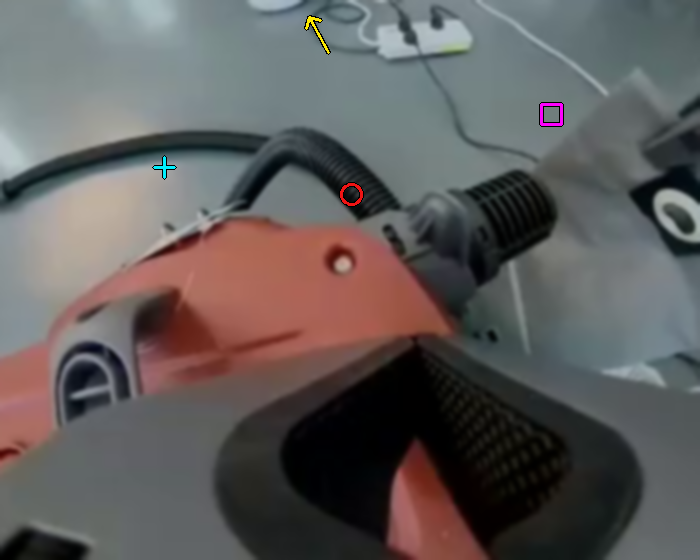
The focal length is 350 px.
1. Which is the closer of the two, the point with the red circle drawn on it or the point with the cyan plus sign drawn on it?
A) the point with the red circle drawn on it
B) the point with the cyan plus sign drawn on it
A)
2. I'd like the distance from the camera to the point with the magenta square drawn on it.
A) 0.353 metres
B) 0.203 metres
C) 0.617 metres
C)
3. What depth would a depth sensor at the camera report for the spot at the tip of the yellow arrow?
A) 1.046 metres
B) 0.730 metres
B)
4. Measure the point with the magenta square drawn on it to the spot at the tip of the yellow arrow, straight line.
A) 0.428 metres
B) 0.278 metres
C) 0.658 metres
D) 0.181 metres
C)
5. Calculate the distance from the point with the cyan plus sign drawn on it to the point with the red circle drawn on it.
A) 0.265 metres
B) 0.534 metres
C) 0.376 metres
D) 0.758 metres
B)
